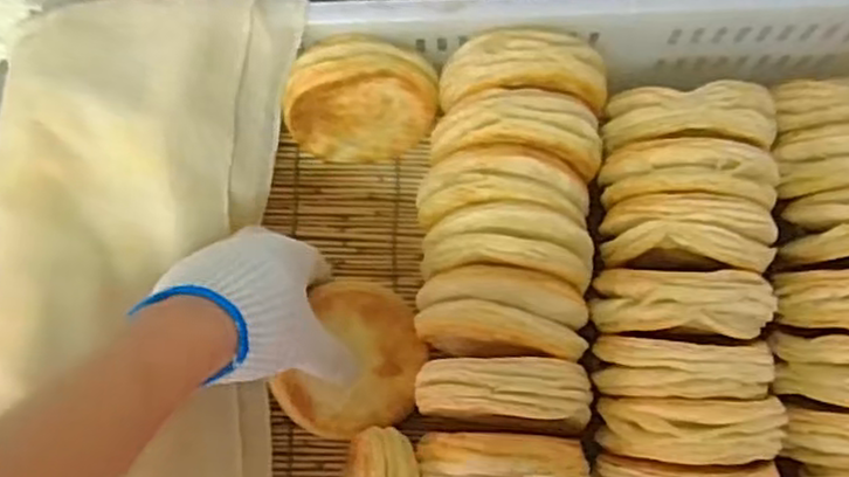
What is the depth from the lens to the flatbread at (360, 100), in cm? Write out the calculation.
Edges: (282, 101), (439, 101)
Physical span across the view ≈ 10.4 cm
Apparent span = 439 - 282 = 157 px
Focal length ≈ 830 px
Distance from the camera = focal length · physical span / apparent span = 830 · 10.4 / 157 = 55.0 cm
